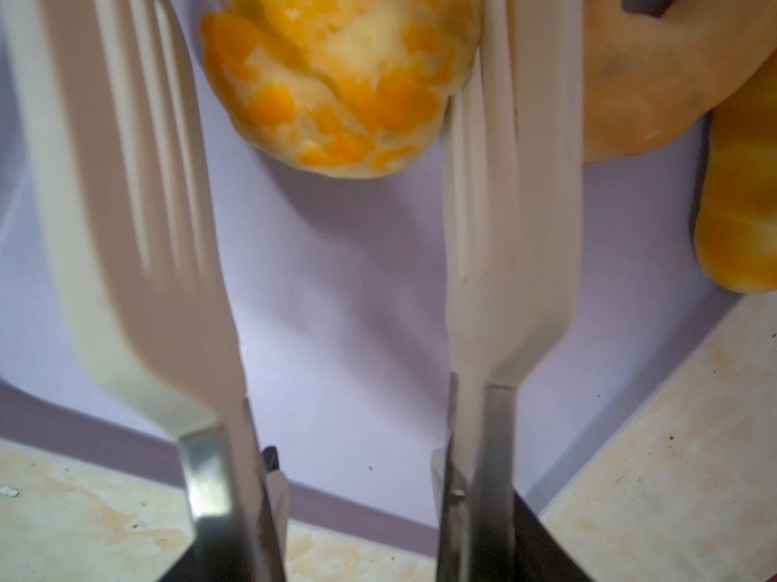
Operator: Compute the distance from the fingertips to the round bun at 337,71.
A) 6 cm
B) 4 cm
C) 9 cm
D) 2 cm
Robot: C)
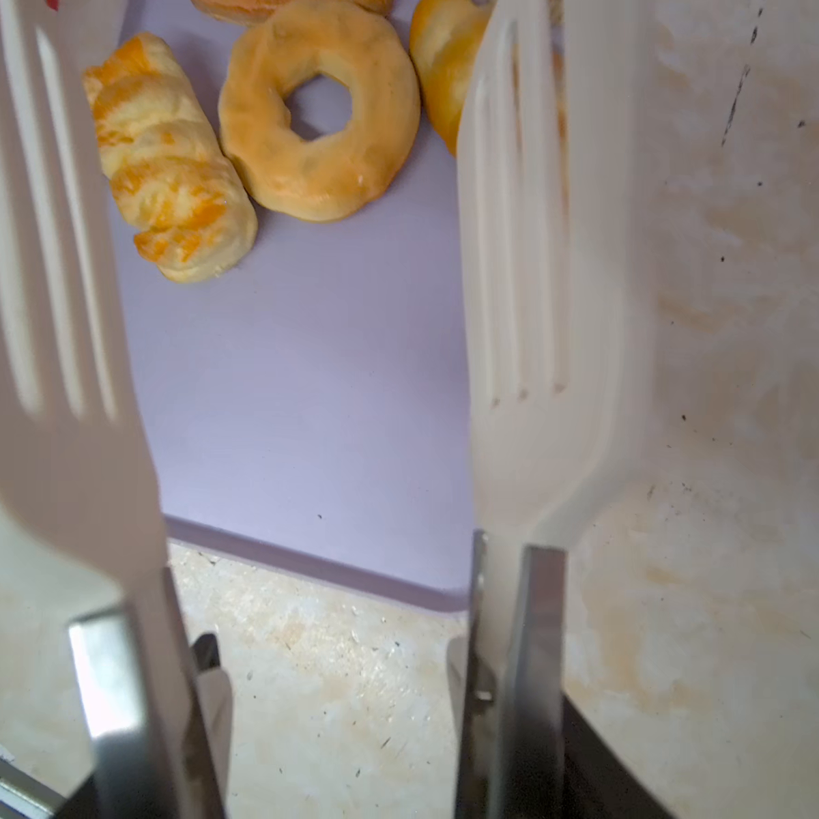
Operator: Compute the distance from the fingertips to the striped croissant at 179,194.
A) 13 cm
B) 20 cm
C) 33 cm
D) 8 cm
Robot: B)
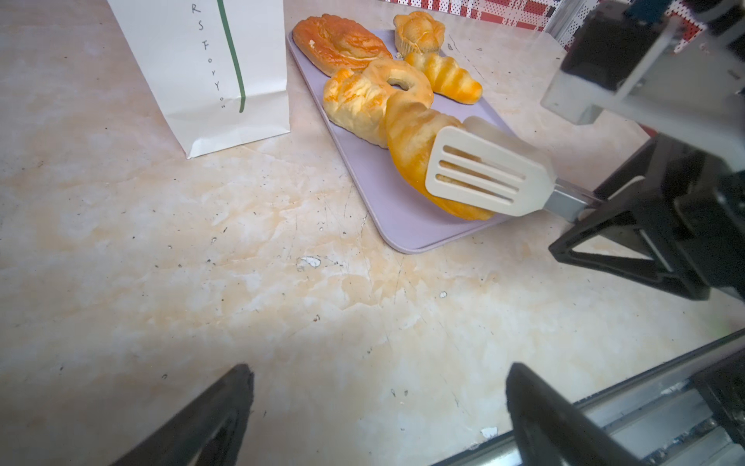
Operator: Compute the distance from the fingertips to the croissant at 451,81.
A) 73 cm
B) 42 cm
Robot: B)
